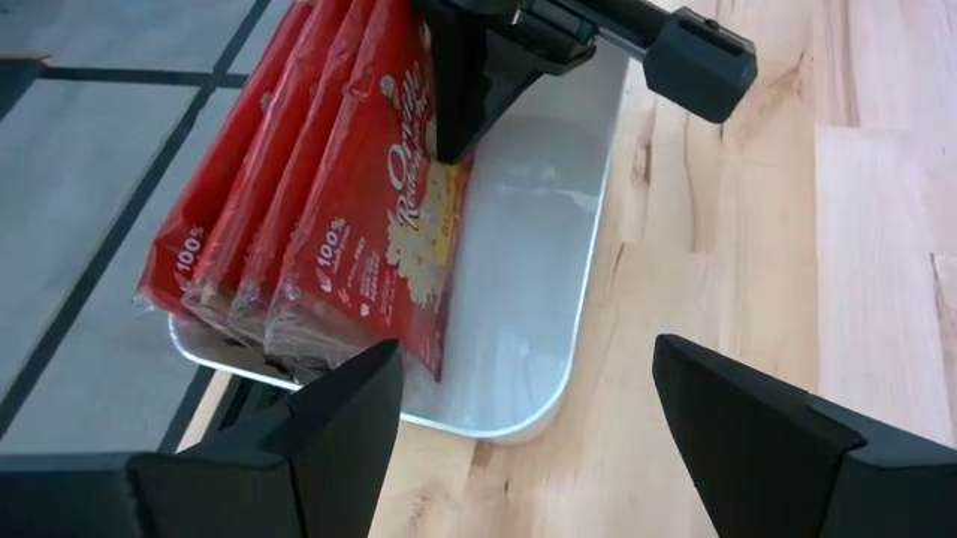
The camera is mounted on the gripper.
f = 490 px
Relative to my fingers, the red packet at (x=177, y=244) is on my left.
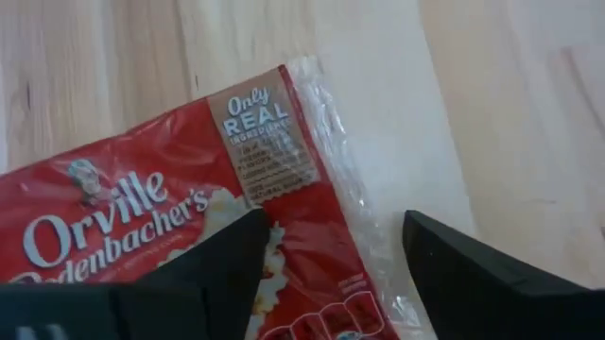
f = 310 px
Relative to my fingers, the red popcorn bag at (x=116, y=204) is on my left.
